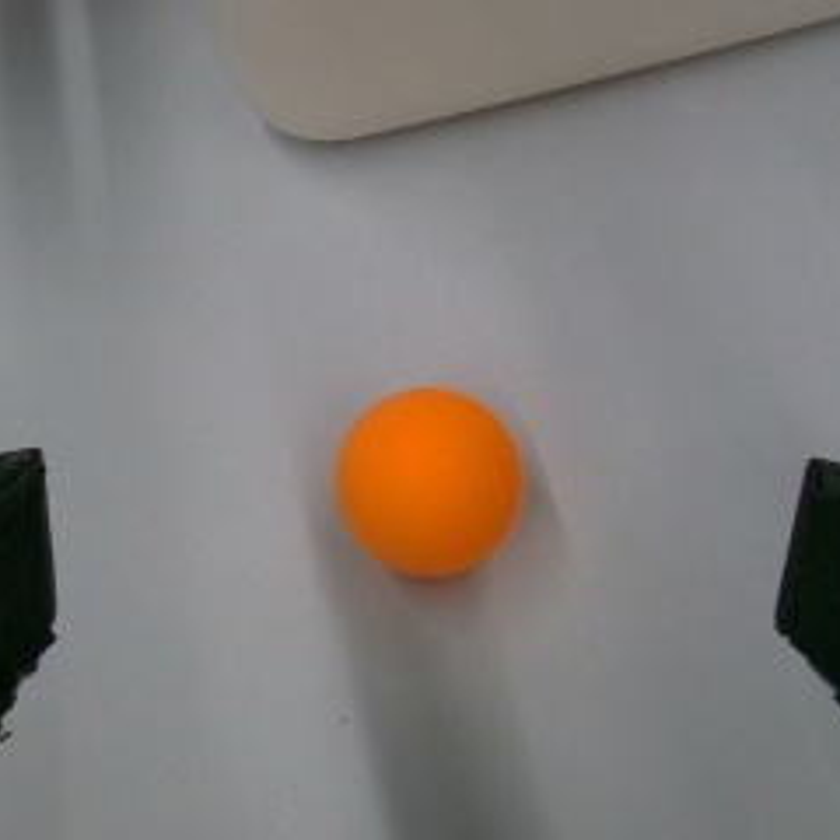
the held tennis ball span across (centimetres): no held tennis ball in view
required jaw opening for the orange ball (centimetres): 3.8
